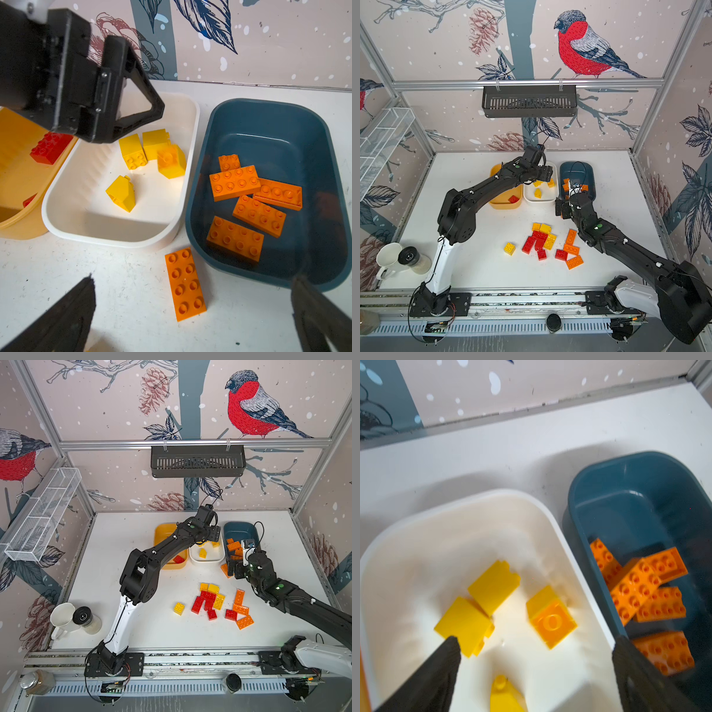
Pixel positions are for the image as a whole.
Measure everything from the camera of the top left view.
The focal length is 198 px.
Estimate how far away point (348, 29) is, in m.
0.376
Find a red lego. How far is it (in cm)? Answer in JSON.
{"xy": [51, 147], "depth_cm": 33.0}
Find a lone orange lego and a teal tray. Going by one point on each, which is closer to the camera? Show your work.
Lone orange lego: at (185, 284), depth ≈ 21.6 cm
Teal tray: at (317, 176), depth ≈ 26.5 cm
Compare the depths: 21.6 < 26.5
Closer to the camera: lone orange lego
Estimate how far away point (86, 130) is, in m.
0.144
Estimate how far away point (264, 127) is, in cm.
33.5
